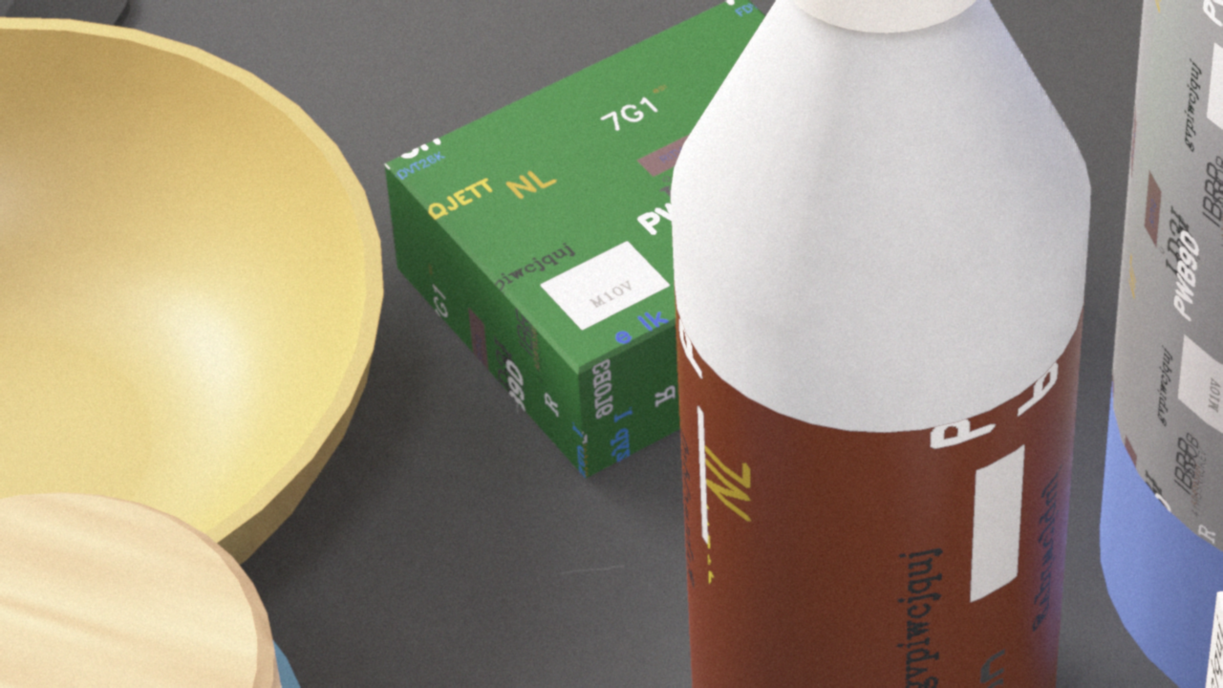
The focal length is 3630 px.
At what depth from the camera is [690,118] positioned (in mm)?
679

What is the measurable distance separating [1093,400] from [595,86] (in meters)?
0.111

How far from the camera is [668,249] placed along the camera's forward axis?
0.656m

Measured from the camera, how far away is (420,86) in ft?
2.402

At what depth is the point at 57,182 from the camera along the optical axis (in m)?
0.693

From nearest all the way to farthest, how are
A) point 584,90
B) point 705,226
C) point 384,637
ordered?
point 705,226
point 384,637
point 584,90

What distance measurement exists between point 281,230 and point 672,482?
0.285ft

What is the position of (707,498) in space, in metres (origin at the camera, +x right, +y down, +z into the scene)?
(0.014, 0.023, 0.547)

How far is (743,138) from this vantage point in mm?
501

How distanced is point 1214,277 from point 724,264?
0.087 m

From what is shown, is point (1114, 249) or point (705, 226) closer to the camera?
point (705, 226)

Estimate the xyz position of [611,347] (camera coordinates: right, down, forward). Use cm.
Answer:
(0.0, 0.1, 63.9)

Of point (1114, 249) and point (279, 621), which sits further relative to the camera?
point (1114, 249)

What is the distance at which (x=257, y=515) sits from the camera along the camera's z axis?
0.599 metres

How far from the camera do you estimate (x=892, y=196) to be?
49.2cm

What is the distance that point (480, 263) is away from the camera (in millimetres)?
656

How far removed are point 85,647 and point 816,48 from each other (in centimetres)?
12.7

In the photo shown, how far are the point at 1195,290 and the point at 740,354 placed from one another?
0.273 feet

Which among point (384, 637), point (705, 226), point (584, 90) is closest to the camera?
point (705, 226)

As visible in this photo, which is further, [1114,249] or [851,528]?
[1114,249]

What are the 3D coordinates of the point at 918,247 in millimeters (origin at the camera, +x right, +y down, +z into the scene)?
(42, -13, 495)

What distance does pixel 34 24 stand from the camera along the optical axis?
0.685m

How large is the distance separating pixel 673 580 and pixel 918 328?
15.1cm
